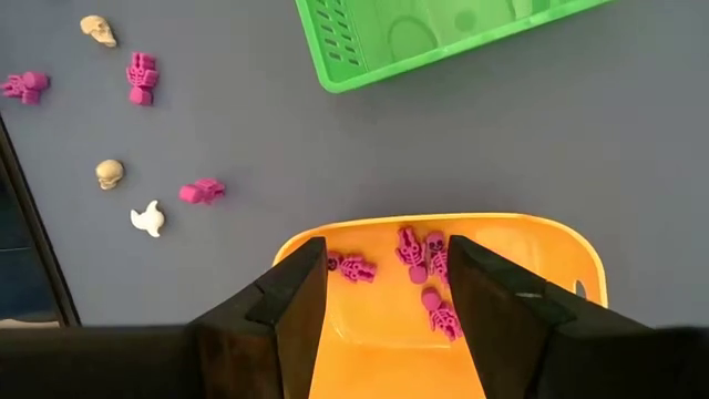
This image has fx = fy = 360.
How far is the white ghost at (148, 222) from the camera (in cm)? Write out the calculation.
Physical size ≈ 2.1 cm
Opposite edges: (144, 211), (155, 237)
Apparent size = √((155 - 144)² + (237 - 211)²) = 28 px
Depth = focal length · physical size / apparent size = 360 · 2.1 / 28 = 27.0 cm
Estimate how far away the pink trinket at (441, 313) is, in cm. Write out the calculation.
Physical size ≈ 3.4 cm
Opposite edges: (432, 287), (450, 339)
Apparent size = √((450 - 432)² + (339 - 287)²) = 55 px
Depth = focal length · physical size / apparent size = 360 · 3.4 / 55 = 22.3 cm
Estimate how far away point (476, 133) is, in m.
0.207
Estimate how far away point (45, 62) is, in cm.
27.2
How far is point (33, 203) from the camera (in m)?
0.298
